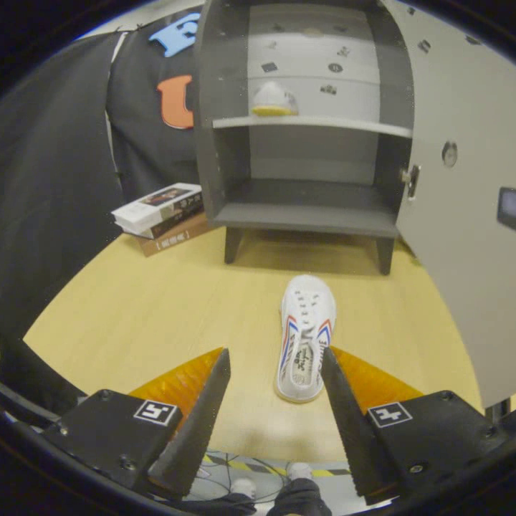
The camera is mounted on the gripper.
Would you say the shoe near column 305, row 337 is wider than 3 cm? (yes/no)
yes
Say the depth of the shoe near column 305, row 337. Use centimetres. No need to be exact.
30 cm
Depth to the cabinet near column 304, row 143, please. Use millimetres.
547 mm
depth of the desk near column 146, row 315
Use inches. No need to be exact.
14 in
